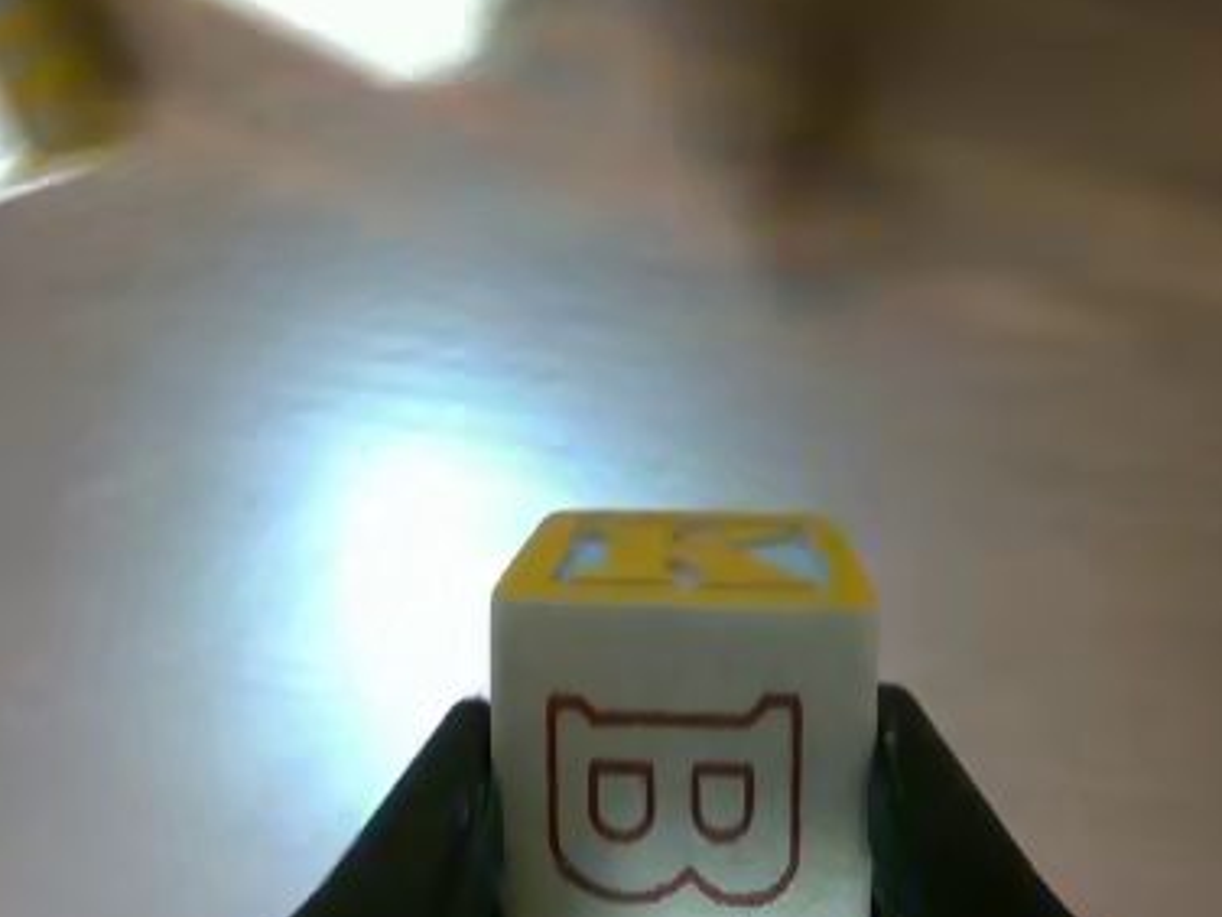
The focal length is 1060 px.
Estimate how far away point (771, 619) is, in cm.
7.6
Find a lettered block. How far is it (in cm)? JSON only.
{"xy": [680, 795], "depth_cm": 7.7}
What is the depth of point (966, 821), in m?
0.067
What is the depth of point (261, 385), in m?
0.172
